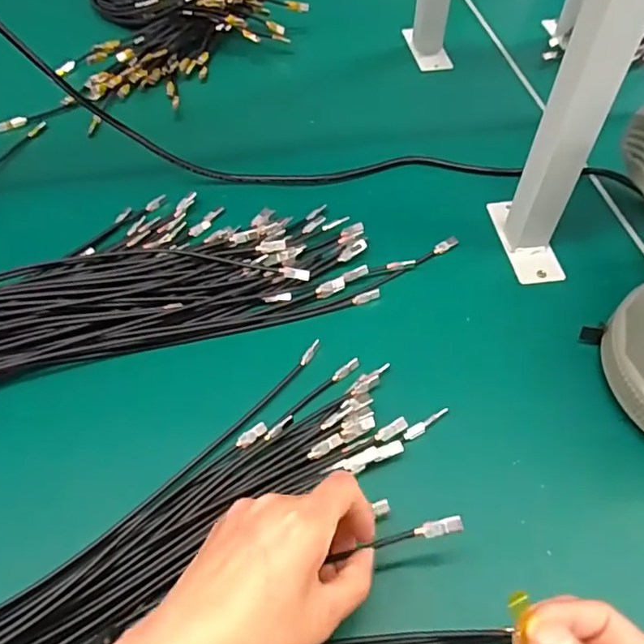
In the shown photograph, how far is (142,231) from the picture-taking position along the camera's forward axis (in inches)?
20.17

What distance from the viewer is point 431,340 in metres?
0.435

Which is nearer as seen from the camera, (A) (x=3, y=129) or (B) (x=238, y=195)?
(B) (x=238, y=195)

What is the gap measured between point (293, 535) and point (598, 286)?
34.5cm

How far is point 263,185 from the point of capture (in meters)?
0.548

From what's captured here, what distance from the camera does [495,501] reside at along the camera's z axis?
0.359 meters

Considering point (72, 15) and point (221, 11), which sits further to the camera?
point (72, 15)

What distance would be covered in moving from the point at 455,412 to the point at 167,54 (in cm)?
56.3

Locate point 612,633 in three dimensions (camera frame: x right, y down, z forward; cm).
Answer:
(12.1, 13.0, 22.9)

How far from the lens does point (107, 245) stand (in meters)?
0.509

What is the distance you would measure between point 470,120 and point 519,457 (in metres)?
0.391

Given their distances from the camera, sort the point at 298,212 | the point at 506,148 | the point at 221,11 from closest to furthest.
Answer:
the point at 298,212, the point at 506,148, the point at 221,11

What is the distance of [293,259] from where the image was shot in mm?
476

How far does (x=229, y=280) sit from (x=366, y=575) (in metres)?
0.265

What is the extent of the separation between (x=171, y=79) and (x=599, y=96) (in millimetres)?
495

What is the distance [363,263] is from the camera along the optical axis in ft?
1.543

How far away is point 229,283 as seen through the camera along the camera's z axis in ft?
1.507

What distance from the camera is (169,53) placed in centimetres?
68.7

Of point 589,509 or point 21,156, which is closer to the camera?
point 589,509

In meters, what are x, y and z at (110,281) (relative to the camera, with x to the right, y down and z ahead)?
(-0.173, -0.033, 0.451)

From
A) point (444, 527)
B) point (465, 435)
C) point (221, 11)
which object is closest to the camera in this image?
point (444, 527)

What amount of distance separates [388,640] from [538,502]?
12.9 cm

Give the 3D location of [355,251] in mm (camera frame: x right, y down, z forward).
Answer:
(29, -61, 480)
